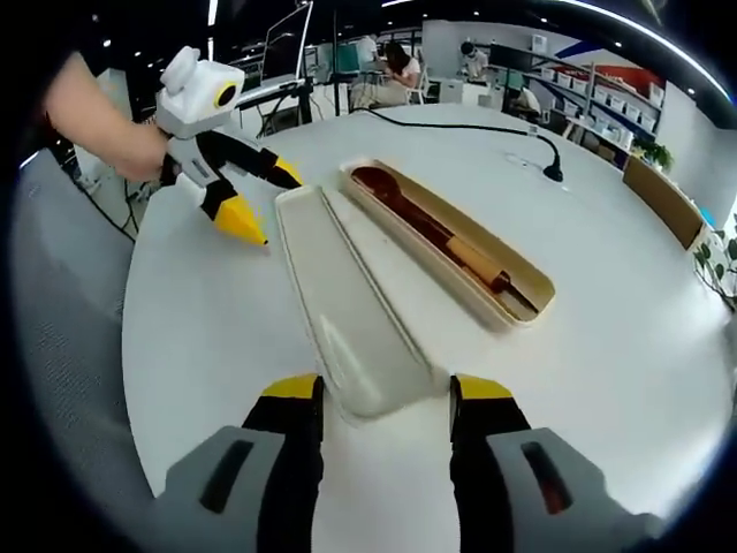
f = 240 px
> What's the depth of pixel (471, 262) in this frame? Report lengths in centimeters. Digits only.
16.6
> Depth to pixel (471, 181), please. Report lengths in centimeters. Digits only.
27.9
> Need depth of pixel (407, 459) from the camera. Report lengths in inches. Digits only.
3.7
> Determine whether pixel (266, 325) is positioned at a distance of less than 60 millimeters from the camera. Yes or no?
No.
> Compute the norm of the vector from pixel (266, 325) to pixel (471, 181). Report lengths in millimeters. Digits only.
274
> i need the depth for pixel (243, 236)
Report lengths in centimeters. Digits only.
16.8
